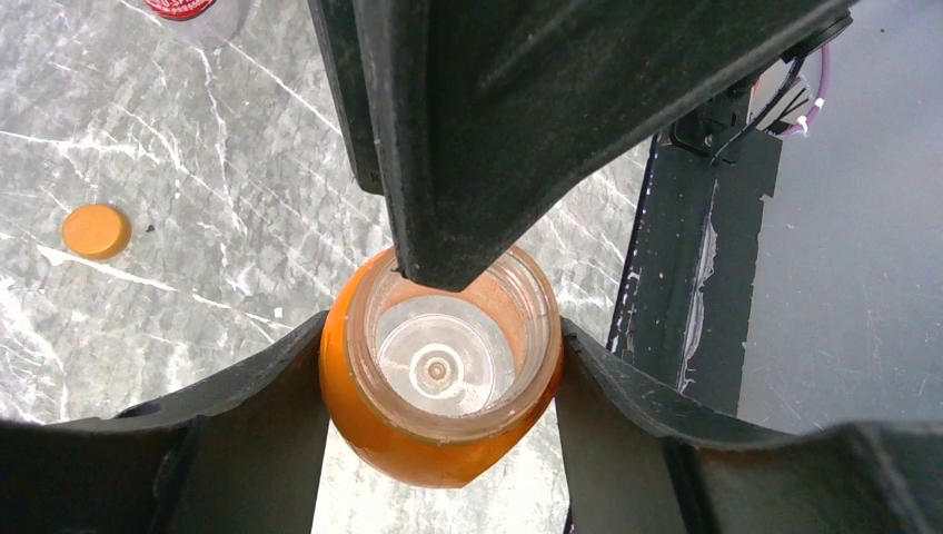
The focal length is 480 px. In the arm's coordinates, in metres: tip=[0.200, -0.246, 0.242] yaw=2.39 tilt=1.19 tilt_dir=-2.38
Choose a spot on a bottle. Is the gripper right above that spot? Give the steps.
Bottle: at (440, 364)
Where the gripper would land: (450, 326)
Gap right in the picture ≈ -0.003 m
Gap up in the picture ≈ -0.014 m
Picture right, in the arm's axes = (cos(yaw), sin(yaw)) = (cos(2.39), sin(2.39)) = (-0.731, 0.683)
Picture up, in the arm's axes = (-sin(yaw), cos(yaw)) = (-0.683, -0.731)
Move = gap right * picture right + gap up * picture up = -0.003 * (-0.731, 0.683) + (-0.014) * (-0.683, -0.731) = (0.012, 0.008) m
Target = tip + move = (0.200, -0.246) + (0.012, 0.008) = (0.212, -0.238) m
Length of the move = sqrt(0.012^2 + 0.008^2) = 0.014 m
Lined up (within 0.02 m)? 0.014 < 0.02, so yes
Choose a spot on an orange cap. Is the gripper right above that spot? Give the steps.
Orange cap: at (96, 227)
Where the gripper would land: (450, 326)
Gap right in the picture ≈ -0.239 m
Gap up in the picture ≈ 0.099 m
Picture right, in the arm's axes = (cos(yaw), sin(yaw)) = (cos(2.39), sin(2.39)) = (-0.731, 0.683)
Picture up, in the arm's axes = (-sin(yaw), cos(yaw)) = (-0.683, -0.731)
Move = gap right * picture right + gap up * picture up = -0.239 * (-0.731, 0.683) + 0.099 * (-0.683, -0.731) = (0.107, -0.236) m
Target = tip + move = (0.200, -0.246) + (0.107, -0.236) = (0.307, -0.482) m
Length of the move = sqrt(0.107^2 + (-0.236)^2) = 0.259 m
Lined up (within 0.02 m)? 0.259 >= 0.02, so no
